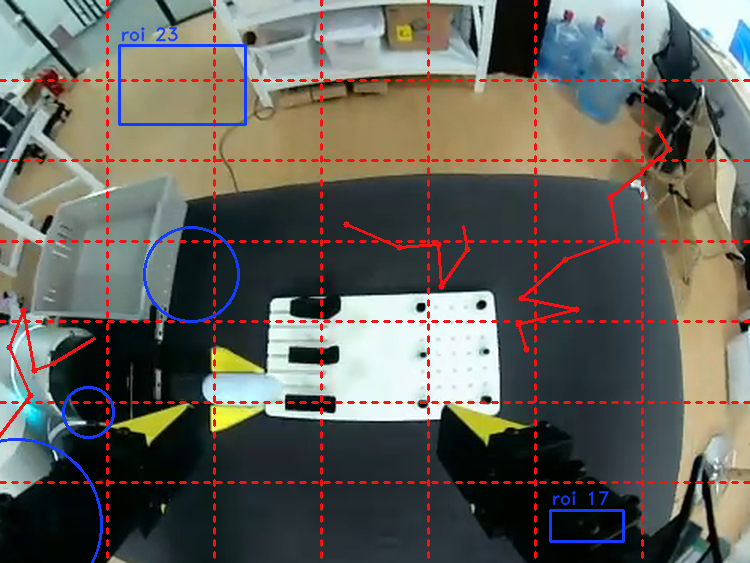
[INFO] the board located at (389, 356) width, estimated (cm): 15.6
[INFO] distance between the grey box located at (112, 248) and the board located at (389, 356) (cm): 55.4
